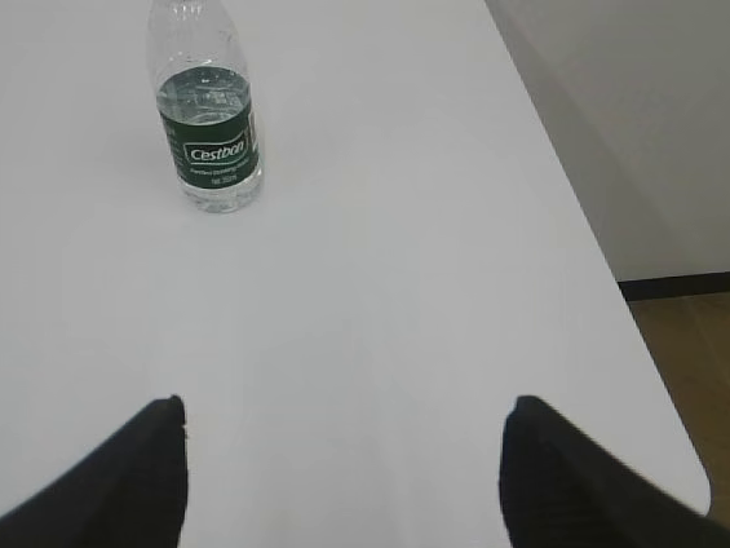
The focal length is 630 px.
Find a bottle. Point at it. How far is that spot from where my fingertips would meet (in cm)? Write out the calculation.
Where the fingertips would meet: at (339, 419), depth ≈ 12.1 cm
Bottle: at (203, 109), depth ≈ 37.3 cm
Forward = object depth − fingertip depth = 37.3 − 12.1 = 25.2 cm
Right of the fingertips ≈ -8.2 cm
Down from the fingertips ≈ -12.9 cm
Straight-line distance = √(forward² + right² + down²) = √(25.2² + (-8.2)² + (-12.9)²) = 29.5 cm
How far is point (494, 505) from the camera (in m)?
0.318
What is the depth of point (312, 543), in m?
0.308
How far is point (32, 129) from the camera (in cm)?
49.0
